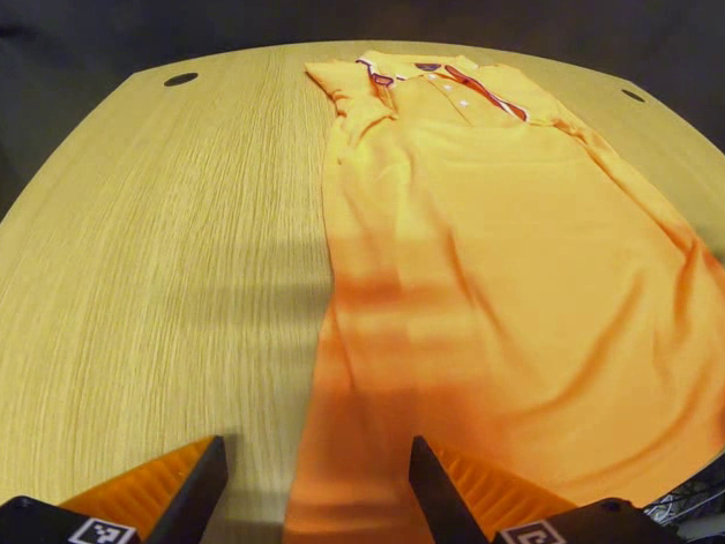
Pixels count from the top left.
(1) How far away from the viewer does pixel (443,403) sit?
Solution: I'd estimate 177 millimetres.
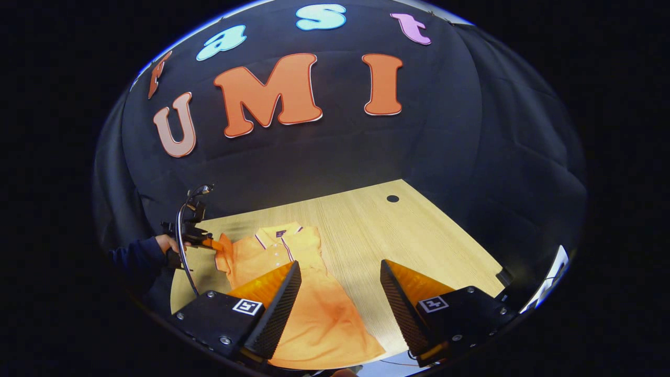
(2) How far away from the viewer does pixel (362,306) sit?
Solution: I'd estimate 293 millimetres.
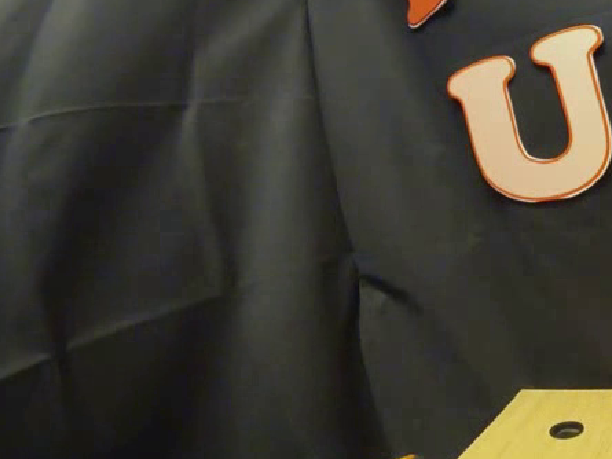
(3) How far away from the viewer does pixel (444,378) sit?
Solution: I'd estimate 883 millimetres.
